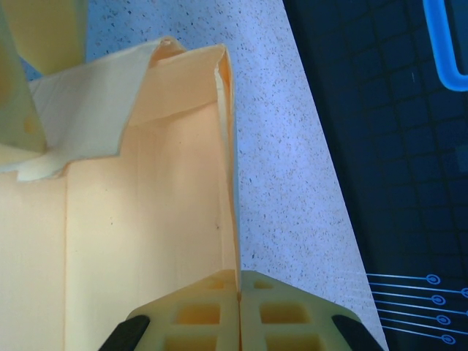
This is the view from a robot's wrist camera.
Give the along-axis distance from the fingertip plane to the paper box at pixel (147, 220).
0.048 m
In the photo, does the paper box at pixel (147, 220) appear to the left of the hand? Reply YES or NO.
YES
